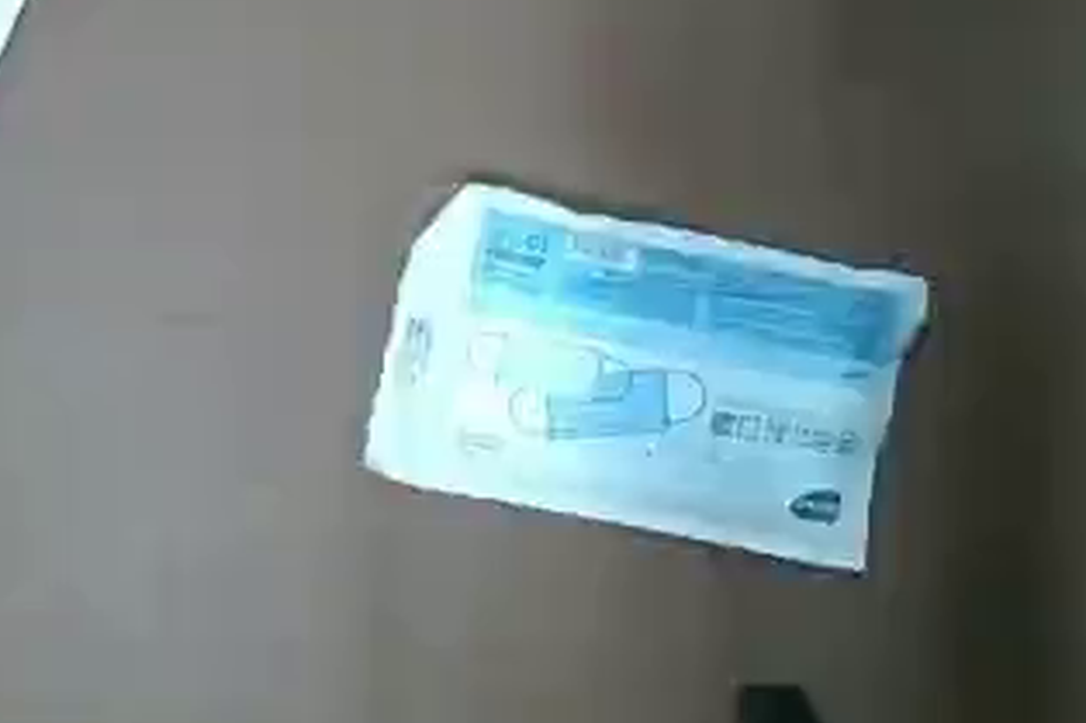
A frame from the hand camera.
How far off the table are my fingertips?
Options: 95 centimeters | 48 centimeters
48 centimeters

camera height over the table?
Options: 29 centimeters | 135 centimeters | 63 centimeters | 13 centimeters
63 centimeters

